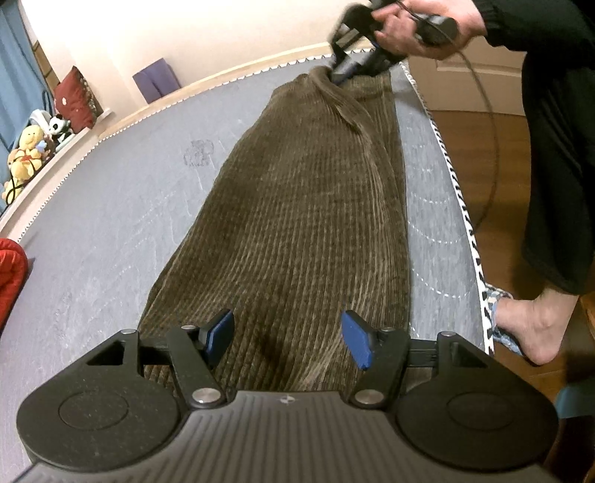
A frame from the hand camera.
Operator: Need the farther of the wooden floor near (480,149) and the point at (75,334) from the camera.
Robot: Looks like the wooden floor near (480,149).
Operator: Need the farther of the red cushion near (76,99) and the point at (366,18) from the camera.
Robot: Looks like the red cushion near (76,99).
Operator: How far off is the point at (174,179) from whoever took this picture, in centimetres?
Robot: Maybe 44.9 cm.
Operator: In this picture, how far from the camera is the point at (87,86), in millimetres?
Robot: It's about 1024 mm away.
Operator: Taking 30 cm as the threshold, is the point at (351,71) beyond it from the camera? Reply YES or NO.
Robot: YES
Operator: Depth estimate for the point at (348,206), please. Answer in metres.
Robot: The depth is 0.244 m.
